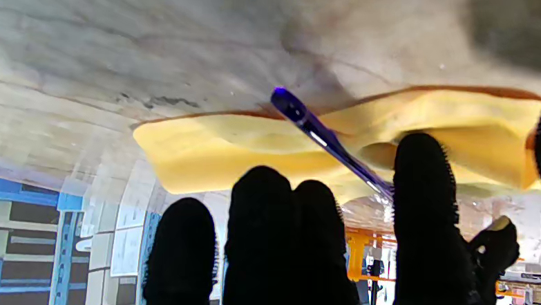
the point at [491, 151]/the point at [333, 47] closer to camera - The point at [333, 47].
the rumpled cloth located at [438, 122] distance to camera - 11.0cm.
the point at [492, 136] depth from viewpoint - 11.3cm.
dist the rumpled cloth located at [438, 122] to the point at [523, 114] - 2.4cm.
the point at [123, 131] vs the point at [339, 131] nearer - The point at [339, 131].
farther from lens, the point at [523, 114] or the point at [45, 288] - The point at [45, 288].
